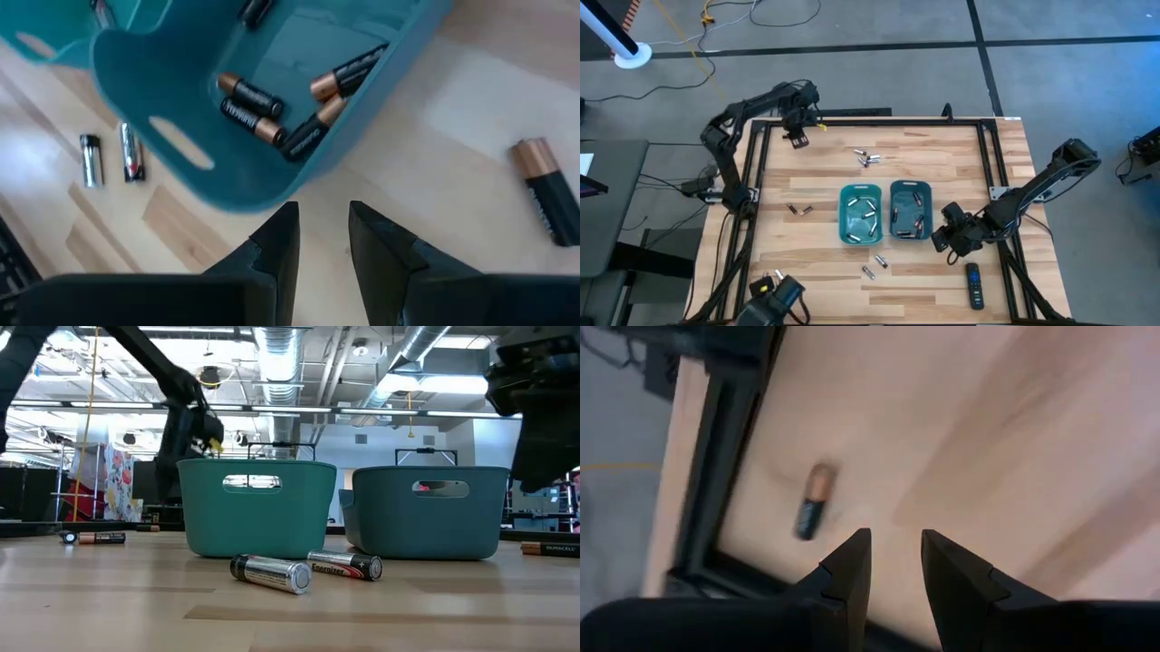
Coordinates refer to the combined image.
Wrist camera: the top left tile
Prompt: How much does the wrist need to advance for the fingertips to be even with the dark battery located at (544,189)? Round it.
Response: About 2 centimeters

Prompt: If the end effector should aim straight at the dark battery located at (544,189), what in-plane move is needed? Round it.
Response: 10 centimeters right; 0 centimeters up

